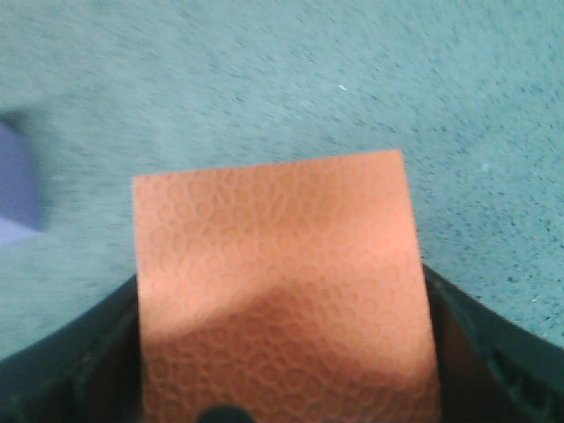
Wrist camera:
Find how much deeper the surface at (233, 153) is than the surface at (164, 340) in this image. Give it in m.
0.172 m
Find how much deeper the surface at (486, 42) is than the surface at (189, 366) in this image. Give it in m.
0.192 m
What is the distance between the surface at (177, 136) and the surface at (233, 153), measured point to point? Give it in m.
0.036 m
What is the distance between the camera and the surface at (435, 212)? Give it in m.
0.247 m
